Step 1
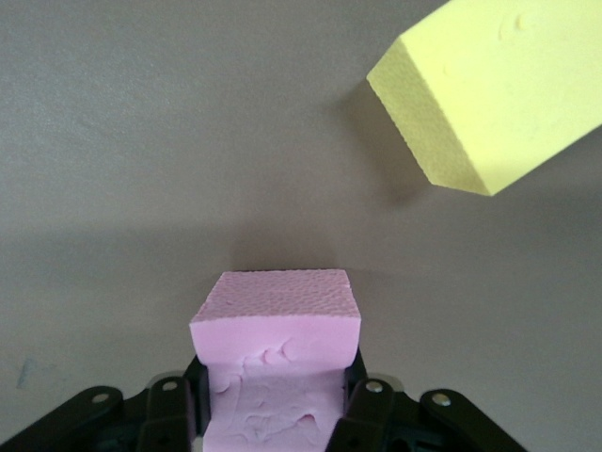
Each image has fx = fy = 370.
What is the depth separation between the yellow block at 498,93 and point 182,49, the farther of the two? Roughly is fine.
50 mm
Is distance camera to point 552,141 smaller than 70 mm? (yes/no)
No
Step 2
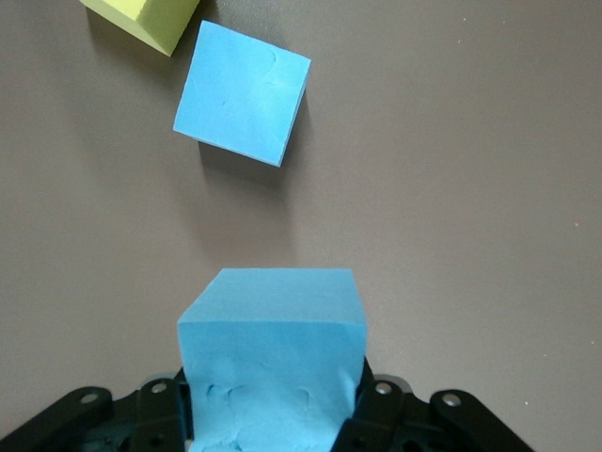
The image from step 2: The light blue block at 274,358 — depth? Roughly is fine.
116 mm
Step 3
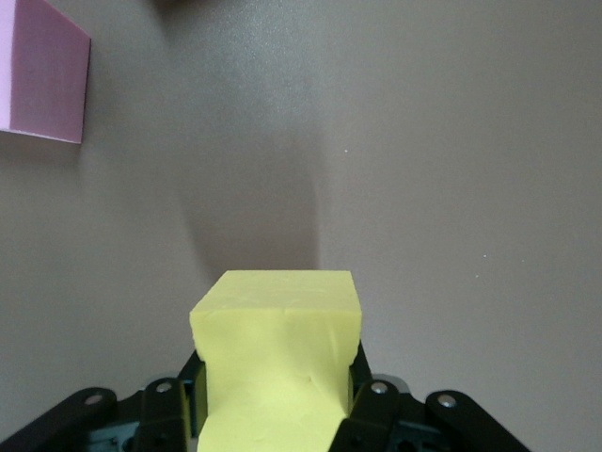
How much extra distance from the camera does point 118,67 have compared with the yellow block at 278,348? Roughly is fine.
79 mm
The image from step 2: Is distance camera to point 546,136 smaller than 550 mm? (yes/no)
Yes
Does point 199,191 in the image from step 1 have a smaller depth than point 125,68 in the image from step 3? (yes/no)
Yes
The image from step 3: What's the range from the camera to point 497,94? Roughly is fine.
232 mm
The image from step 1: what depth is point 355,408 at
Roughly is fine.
104 mm
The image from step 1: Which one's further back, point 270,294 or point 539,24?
Point 270,294
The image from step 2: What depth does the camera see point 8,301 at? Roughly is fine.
263 mm
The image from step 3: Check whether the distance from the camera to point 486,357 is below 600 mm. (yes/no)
Yes
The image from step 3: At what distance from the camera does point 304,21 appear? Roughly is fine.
215 mm
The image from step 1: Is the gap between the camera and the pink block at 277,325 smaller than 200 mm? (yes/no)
Yes
